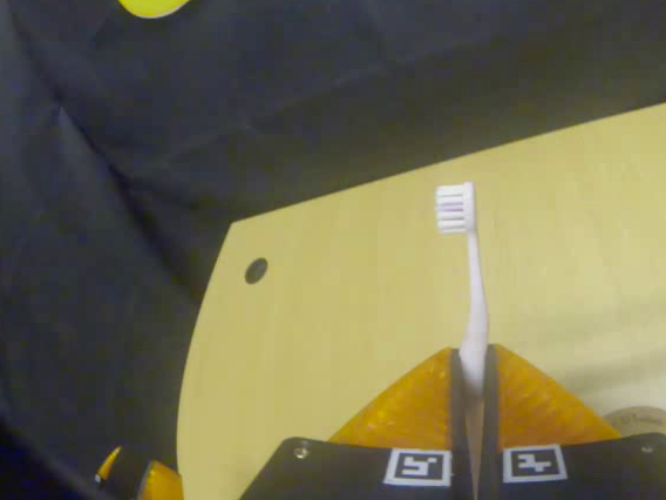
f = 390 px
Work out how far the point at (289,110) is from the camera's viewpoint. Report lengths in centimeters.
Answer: 59.2
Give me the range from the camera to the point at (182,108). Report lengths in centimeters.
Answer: 64.8
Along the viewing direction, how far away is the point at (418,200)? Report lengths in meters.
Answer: 0.558
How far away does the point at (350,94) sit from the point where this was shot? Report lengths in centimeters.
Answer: 53.2
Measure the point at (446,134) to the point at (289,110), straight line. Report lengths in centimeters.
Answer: 25.8
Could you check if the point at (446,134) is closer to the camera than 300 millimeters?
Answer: no
